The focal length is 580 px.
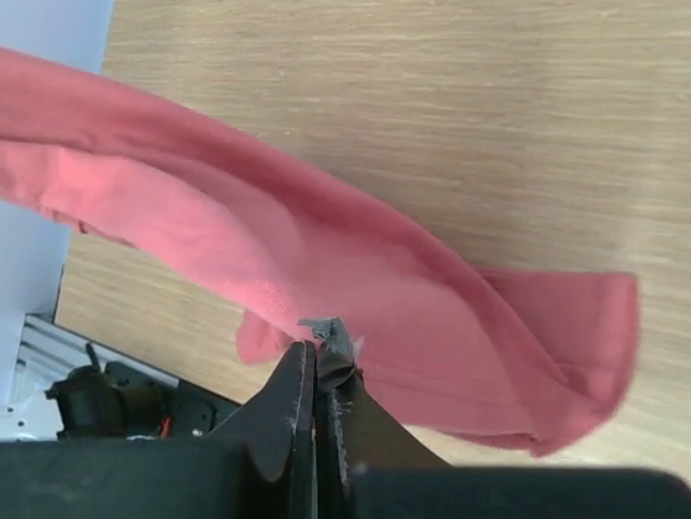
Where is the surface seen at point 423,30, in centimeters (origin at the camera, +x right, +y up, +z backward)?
(7.7, 22.6, -57.7)

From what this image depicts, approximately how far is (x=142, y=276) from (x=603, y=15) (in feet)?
1.95

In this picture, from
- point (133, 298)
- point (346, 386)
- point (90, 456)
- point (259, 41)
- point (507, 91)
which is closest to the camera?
point (90, 456)

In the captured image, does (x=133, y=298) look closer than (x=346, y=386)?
No

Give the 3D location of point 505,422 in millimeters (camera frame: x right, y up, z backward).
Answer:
(135, -138, -483)

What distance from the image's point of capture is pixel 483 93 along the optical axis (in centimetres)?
54.1

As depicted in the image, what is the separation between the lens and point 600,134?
48.7 cm

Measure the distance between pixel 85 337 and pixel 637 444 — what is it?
694 mm

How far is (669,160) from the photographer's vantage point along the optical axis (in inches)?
18.13

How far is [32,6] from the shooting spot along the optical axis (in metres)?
0.80

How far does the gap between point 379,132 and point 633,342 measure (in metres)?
0.30

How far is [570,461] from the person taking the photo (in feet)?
1.55

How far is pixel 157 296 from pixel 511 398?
0.46 meters

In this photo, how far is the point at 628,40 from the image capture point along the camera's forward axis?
48.4 centimetres

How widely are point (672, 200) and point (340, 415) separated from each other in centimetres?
45.2

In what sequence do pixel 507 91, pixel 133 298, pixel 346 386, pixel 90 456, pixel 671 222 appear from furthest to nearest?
pixel 133 298
pixel 507 91
pixel 671 222
pixel 346 386
pixel 90 456

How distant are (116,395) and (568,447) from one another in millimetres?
467

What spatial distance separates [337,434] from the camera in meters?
0.08

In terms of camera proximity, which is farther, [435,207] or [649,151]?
[435,207]

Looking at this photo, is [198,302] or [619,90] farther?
[198,302]

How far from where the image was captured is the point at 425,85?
57.1 centimetres

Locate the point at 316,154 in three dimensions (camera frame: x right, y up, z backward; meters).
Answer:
(-0.032, 0.113, -0.628)

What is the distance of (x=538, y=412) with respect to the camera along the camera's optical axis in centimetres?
48.1
